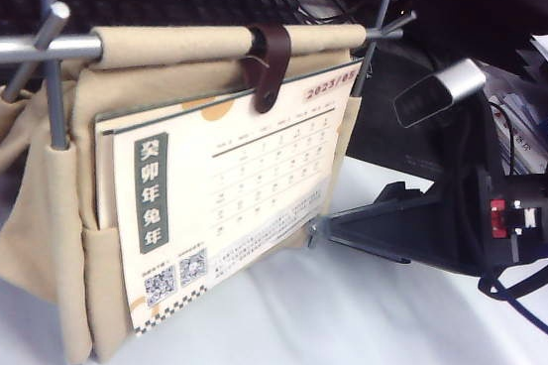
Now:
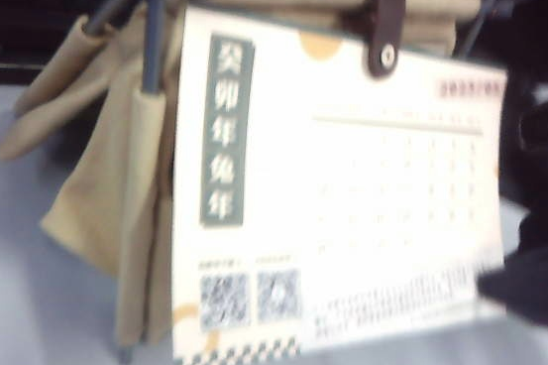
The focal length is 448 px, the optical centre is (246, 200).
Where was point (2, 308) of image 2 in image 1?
out of view
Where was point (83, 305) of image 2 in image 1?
[37, 331]
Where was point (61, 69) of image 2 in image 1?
out of view
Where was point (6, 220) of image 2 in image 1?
out of view
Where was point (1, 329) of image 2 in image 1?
out of view
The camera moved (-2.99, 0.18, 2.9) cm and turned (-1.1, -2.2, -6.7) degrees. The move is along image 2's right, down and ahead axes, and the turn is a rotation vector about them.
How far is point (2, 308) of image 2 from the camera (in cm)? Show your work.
Same point in image 1: out of view, so can't triangulate
Depth ≈ 19.0 cm
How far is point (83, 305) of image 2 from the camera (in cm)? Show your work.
Same point in image 1: (37, 331)
Lens distortion: small
Without the rotation = (37, 331) rotated by (1.1, 2.2, 6.7) degrees = (46, 296)
Disparity in x = 46 − 83 = -37 px
Pixels from centre = 46 − 246 = -200 px
Depth = (focal length × move right − pixels from centre × move ahead) / disparity = (448 × (-2.99) − (-200) × 2.9) / (-37) = (-1339.52 − (-580)) / (-37) = -759.52 / (-37) = 20.5 cm
